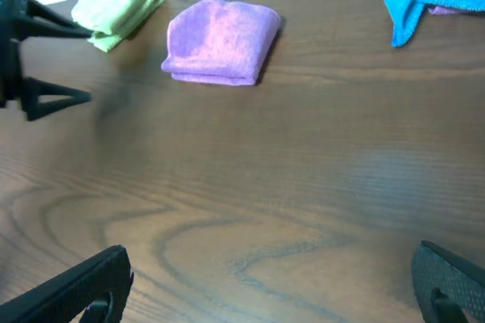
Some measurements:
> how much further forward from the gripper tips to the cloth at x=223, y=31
36.3 cm.
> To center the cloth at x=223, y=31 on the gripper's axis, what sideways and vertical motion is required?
Left: 6.0 cm; up: 6.6 cm.
